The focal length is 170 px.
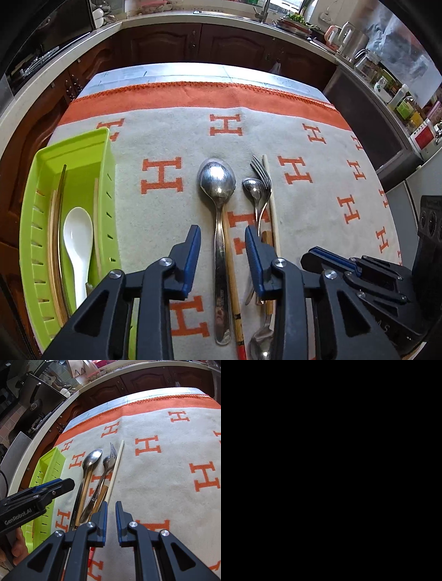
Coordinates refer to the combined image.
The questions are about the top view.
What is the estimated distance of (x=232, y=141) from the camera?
217 mm

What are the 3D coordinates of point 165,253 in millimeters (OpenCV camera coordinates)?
(-50, 59, 142)

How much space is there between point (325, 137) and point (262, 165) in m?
0.180

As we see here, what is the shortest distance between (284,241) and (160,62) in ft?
2.693

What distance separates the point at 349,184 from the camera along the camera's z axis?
0.231m

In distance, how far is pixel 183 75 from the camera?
28.9 centimetres

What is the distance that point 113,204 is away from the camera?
14.9 cm

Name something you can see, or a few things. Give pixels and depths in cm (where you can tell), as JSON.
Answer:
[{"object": "green tray", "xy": [30, 210]}, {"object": "pale chopstick", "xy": [272, 199], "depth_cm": 18.4}, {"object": "white spoon", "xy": [77, 235], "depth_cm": 12.1}, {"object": "wooden chopstick", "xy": [234, 288], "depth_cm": 13.3}, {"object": "small spoon", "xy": [254, 191], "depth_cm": 18.3}, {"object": "fork", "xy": [262, 177], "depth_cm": 19.4}]

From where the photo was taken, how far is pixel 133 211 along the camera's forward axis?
154 mm

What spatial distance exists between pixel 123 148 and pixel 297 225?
0.228 m

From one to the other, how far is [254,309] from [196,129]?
221 mm

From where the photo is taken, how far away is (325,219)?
0.621ft

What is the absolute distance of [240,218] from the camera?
0.561 ft

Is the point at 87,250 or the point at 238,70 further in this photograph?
the point at 238,70

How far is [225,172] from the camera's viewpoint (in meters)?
0.183

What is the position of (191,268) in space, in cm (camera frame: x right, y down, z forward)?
(-1.4, 4.2, 8.0)

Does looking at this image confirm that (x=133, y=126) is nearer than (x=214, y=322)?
No

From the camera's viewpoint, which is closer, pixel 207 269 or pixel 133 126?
pixel 207 269
